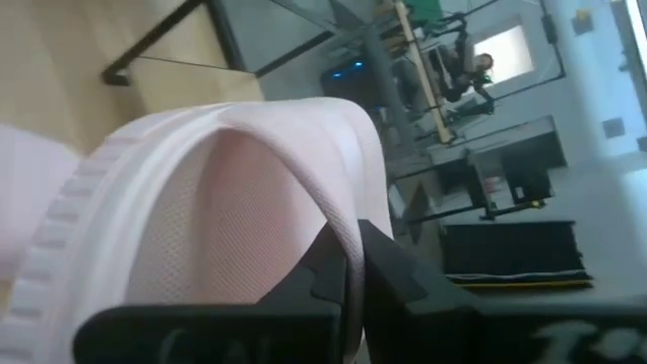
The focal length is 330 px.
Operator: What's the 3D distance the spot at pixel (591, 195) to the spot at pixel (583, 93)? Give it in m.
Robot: 1.10 meters.
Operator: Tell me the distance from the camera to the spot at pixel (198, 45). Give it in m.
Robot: 0.46 meters.
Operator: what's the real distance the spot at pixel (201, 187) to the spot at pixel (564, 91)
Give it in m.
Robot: 4.12 meters.
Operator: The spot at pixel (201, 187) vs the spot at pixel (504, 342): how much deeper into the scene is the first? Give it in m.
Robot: 0.08 meters.
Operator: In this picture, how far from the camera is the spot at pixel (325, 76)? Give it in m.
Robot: 3.11 meters.
